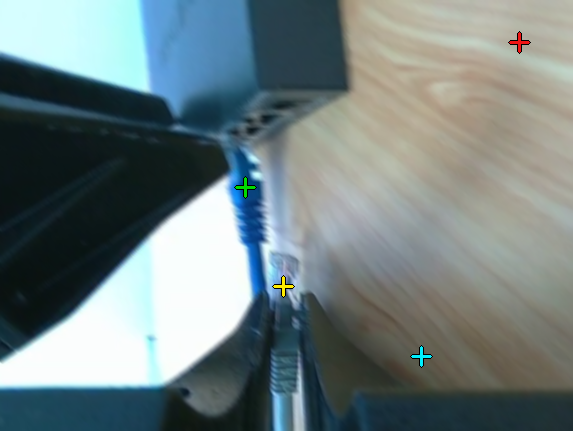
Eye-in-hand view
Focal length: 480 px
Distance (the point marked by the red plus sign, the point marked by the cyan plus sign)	6.5 centimetres
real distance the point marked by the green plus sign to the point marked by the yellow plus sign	3.8 centimetres
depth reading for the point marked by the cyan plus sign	10.3 centimetres
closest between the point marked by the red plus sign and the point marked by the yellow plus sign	The point marked by the red plus sign
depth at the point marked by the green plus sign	16.1 centimetres
